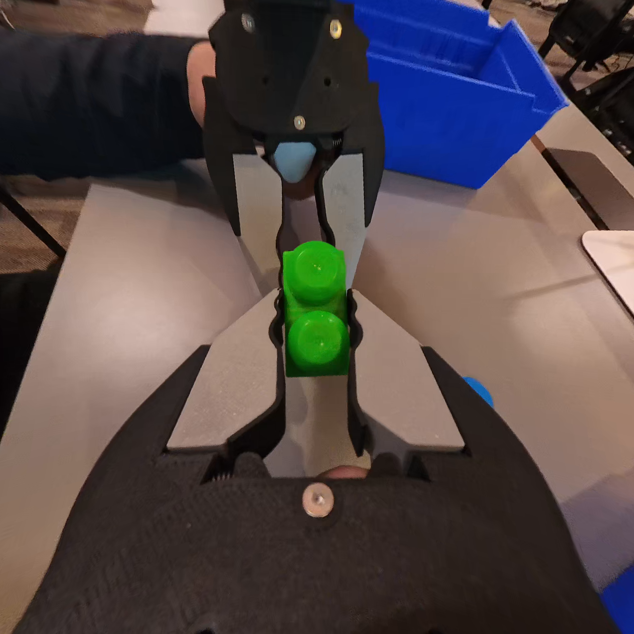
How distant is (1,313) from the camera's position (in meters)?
0.334

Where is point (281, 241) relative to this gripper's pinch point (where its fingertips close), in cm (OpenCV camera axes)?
(-3.4, -5.8, 10.2)

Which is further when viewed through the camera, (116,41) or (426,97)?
(426,97)

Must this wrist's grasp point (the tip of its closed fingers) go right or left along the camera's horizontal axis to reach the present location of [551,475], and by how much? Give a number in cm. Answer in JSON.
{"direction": "right", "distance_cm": 17.2}

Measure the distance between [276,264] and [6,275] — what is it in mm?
459

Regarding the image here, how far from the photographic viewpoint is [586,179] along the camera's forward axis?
0.396 metres

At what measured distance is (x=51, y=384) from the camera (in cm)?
17.3

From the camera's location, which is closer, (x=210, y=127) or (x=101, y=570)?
(x=101, y=570)

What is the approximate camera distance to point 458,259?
28.0 cm

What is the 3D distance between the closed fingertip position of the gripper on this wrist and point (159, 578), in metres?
0.127

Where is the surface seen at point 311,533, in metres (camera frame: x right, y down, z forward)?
(-0.001, 0.037, 0.045)

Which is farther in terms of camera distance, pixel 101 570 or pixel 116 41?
pixel 116 41

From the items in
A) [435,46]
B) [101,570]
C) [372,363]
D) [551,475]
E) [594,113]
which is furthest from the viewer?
[594,113]

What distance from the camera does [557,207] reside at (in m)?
0.351

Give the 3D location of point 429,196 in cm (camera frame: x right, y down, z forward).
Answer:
(13.6, -14.5, 32.0)

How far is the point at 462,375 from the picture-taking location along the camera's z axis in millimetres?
221

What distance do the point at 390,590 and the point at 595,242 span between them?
0.454 metres

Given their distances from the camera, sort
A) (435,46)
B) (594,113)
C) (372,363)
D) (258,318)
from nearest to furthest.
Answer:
(372,363) → (258,318) → (435,46) → (594,113)

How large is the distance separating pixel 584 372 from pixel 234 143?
332 millimetres

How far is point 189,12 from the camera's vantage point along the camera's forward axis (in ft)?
1.422

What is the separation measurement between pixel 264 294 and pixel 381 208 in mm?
197

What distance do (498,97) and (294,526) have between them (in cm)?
35.2

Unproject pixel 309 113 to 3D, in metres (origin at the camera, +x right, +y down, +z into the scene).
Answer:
(-0.004, -0.103, 0.134)

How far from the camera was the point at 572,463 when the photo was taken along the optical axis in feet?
0.660

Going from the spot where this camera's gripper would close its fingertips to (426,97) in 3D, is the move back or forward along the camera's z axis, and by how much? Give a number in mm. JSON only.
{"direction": "forward", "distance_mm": 94}

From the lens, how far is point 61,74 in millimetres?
199

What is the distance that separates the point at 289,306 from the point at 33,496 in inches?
7.05
